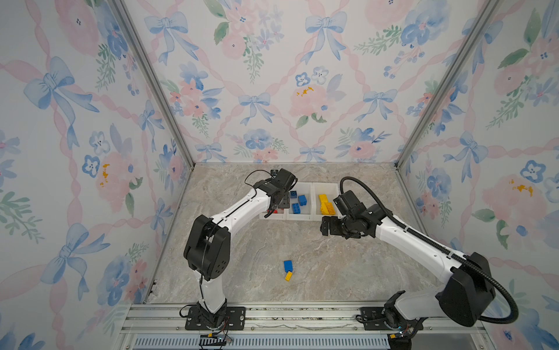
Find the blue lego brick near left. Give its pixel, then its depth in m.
(296, 210), 1.018 m
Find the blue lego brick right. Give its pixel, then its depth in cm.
(302, 199), 105.2 cm
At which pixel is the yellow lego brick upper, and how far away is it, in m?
(324, 199), 1.060 m
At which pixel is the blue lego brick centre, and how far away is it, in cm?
(288, 266), 87.0 cm
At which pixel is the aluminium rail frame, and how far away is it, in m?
(276, 327), 0.744 m
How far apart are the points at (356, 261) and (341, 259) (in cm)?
5.9
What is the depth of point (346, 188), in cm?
113.1
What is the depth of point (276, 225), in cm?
99.0
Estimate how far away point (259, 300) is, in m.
0.797
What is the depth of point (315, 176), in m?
1.183
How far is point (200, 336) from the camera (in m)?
0.726
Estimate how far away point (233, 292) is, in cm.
81.5
